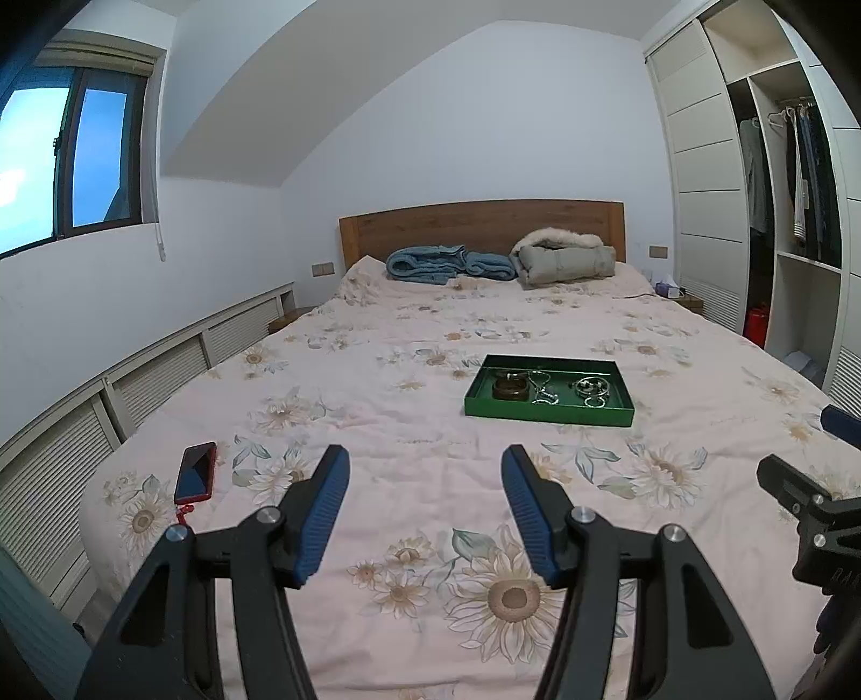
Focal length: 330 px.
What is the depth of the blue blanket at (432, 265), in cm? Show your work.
True span ≈ 66.7 cm
Endpoints: (386, 266), (512, 264)
Span in pixels = √((512 - 386)² + (266 - 264)²) = 126 px
Depth = focal length × true span / span in pixels = 330 × 66.7 / 126 = 174.7 cm
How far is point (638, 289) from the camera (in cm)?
137.7
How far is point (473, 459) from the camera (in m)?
0.462
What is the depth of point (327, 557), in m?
0.323
